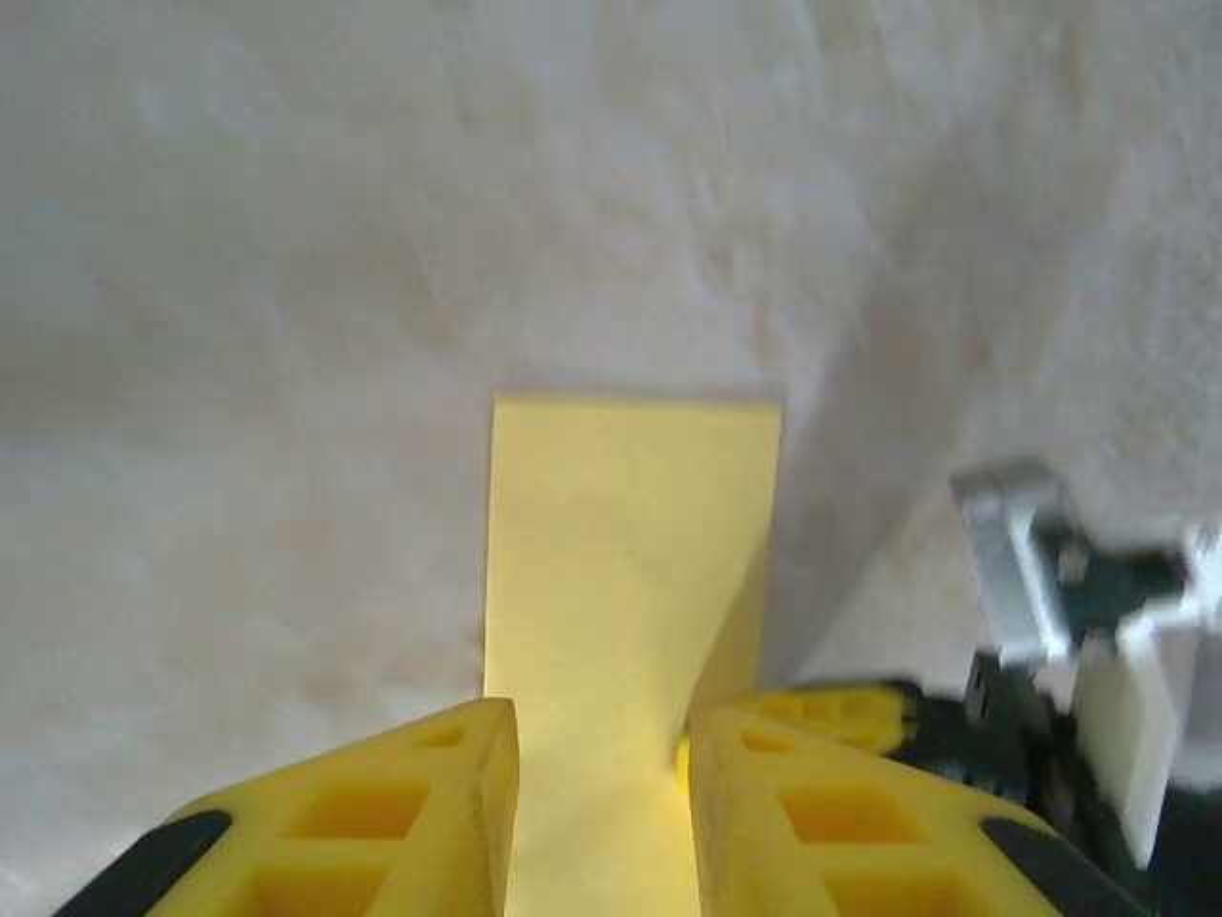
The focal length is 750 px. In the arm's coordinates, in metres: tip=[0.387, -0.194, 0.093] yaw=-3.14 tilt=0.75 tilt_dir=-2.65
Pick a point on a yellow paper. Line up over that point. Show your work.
Yellow paper: pixel (631, 511)
Spot straight below the gripper: (361, 592)
Error right in the picture ≈ 0.072 m
Error up in the picture ≈ 0.009 m
Picture right, in the arm's axes = (cos(yaw), sin(yaw)) = (cos(-3.14), sin(-3.14)) = (-1.000, -0.002)
Picture up, in the arm's axes = (-sin(yaw), cos(yaw)) = (0.002, -1.000)
Move = error right · picture right + error up · picture up = 0.072 · (-1.000, -0.002) + 0.009 · (0.002, -1.000) = (-0.072, -0.009) m
Target = tip + move = (0.387, -0.194) + (-0.072, -0.009) = (0.315, -0.203) m
Distance to move = √((-0.072)² + (-0.009)²) = 0.073 m
Lined up to begin with (within 0.02 m)? 0.073 ≥ 0.02, so no
